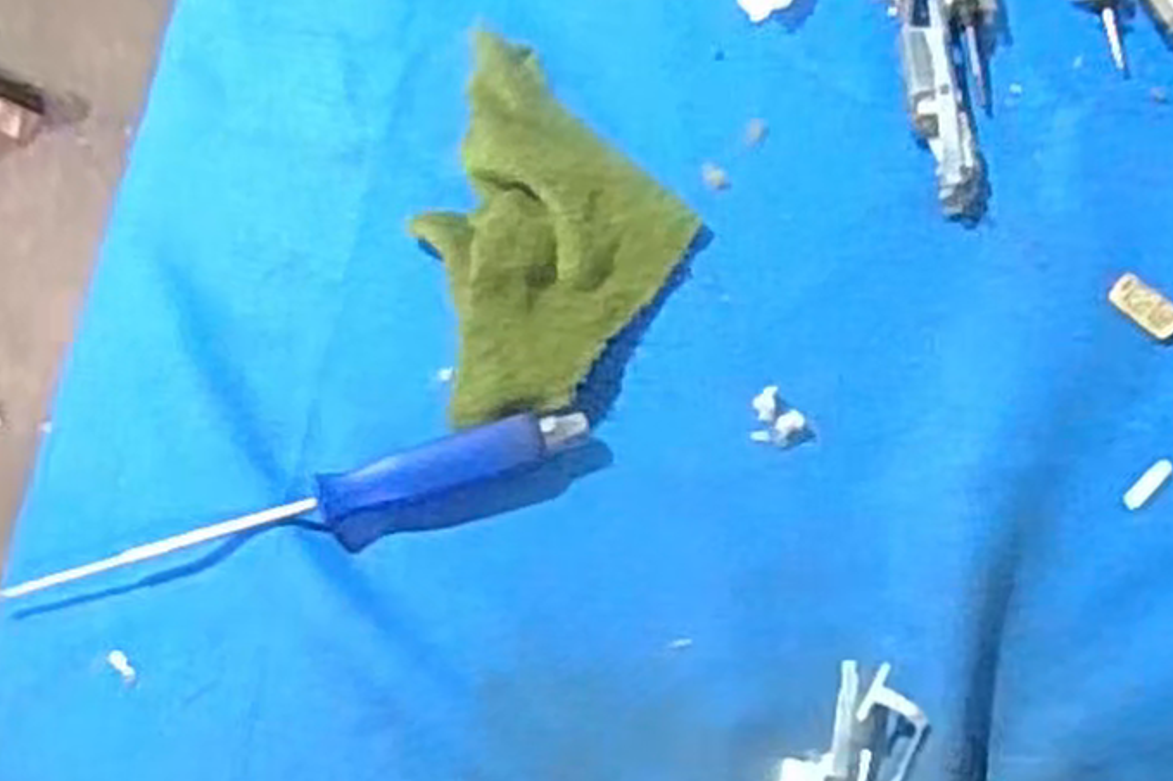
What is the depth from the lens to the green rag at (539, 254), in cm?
47.9
